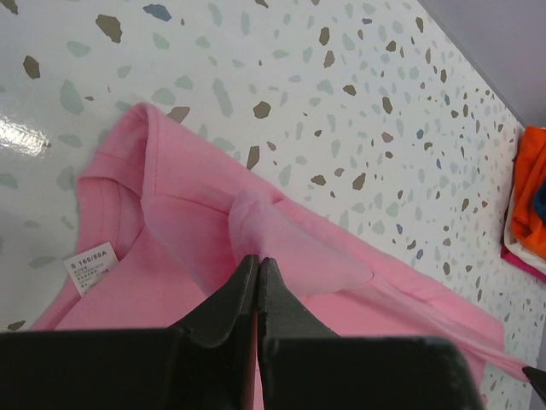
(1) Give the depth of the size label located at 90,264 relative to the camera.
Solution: 23.0cm
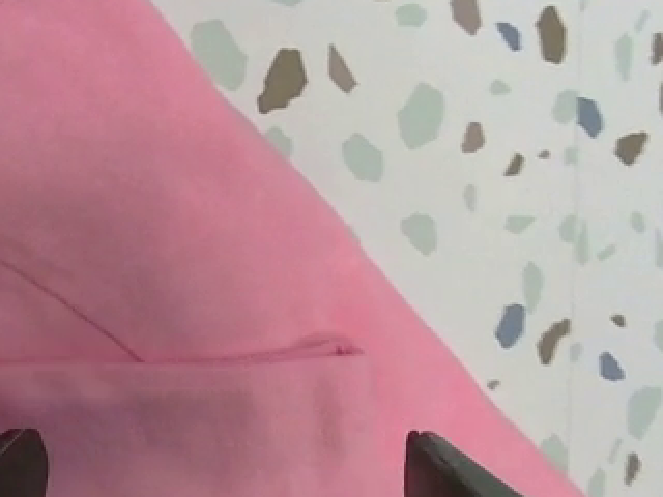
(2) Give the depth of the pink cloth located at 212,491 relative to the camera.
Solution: 18.4cm
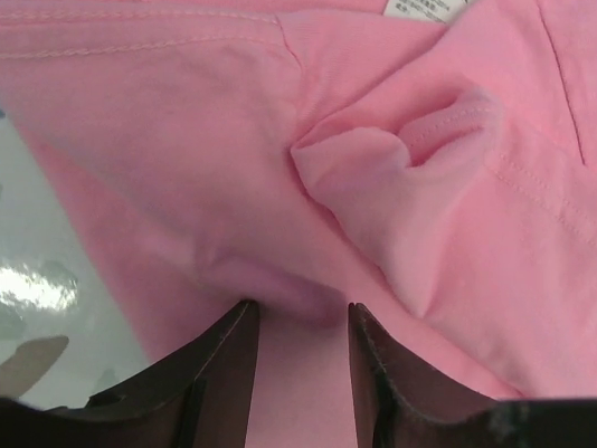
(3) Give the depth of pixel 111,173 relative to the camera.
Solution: 13.7cm
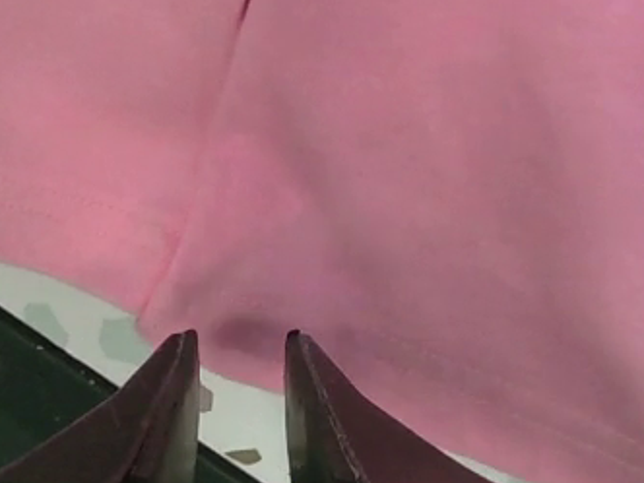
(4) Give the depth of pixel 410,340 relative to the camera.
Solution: 16.4cm
